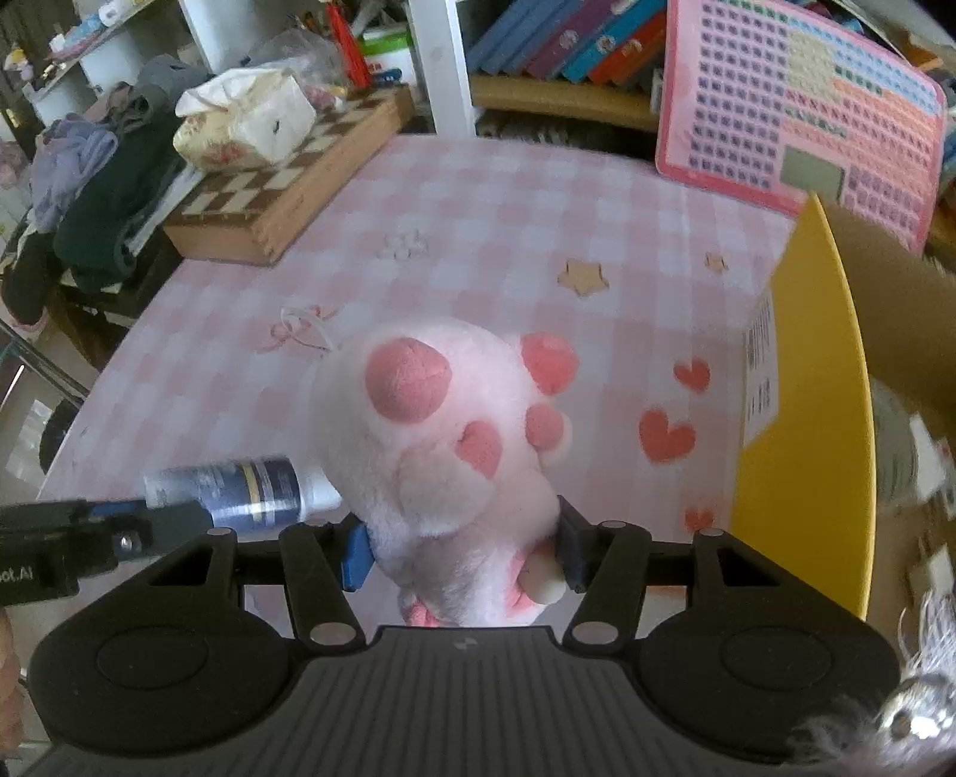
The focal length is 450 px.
The camera sees the wooden chessboard box seen at (247,217) at a depth of 31.2 cm.
Edge to edge, the pink plush paw seen at (406,376) spans 1.7 cm.
The depth at the pink learning tablet seen at (781,103) is 25.4 cm.
The direct distance between the pink learning tablet seen at (781,103) and the pink plush paw seen at (406,376) works out to 42.5 cm.
